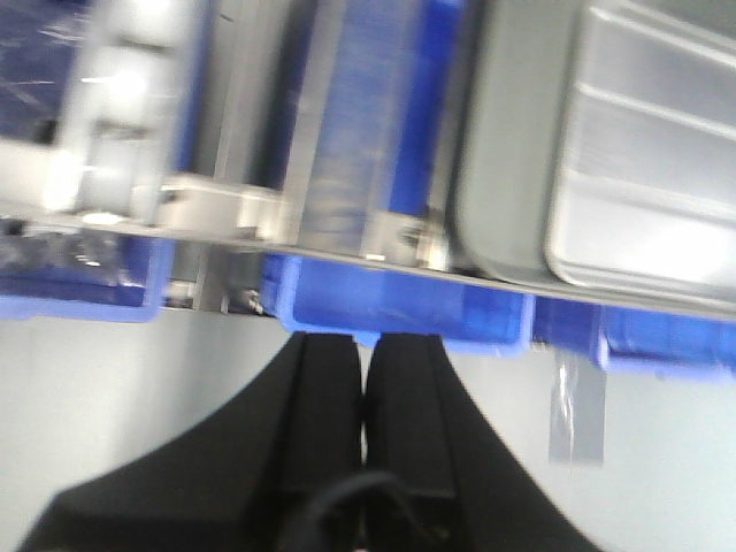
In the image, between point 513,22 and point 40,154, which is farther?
point 513,22

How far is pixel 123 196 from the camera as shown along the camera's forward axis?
236 mm

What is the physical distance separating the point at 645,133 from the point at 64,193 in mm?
283

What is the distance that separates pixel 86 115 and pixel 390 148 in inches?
5.46

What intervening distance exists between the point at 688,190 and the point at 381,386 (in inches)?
11.11

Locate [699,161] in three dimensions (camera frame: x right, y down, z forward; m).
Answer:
(0.190, -0.049, 0.315)

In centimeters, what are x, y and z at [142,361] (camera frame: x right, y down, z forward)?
(-35.1, 18.3, 94.1)

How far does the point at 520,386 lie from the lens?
1024 mm

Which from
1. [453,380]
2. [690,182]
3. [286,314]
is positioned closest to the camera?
[453,380]

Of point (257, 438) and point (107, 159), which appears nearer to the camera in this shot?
point (257, 438)

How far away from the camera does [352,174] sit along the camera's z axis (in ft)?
0.903

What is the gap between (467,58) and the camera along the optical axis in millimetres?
274

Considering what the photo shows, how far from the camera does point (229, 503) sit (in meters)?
0.060

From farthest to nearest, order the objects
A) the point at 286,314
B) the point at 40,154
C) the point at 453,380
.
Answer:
the point at 286,314
the point at 40,154
the point at 453,380

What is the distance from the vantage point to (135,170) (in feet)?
0.780

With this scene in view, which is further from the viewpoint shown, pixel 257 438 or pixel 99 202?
pixel 99 202

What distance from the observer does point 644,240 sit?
0.964 feet

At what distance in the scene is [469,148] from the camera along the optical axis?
268 millimetres

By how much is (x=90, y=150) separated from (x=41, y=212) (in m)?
0.031

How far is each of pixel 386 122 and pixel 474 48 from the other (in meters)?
0.054

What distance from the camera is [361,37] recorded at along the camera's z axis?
28.0cm

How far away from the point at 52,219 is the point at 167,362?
2.523 ft

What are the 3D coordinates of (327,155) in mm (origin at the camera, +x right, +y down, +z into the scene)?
(-13, -45, 270)
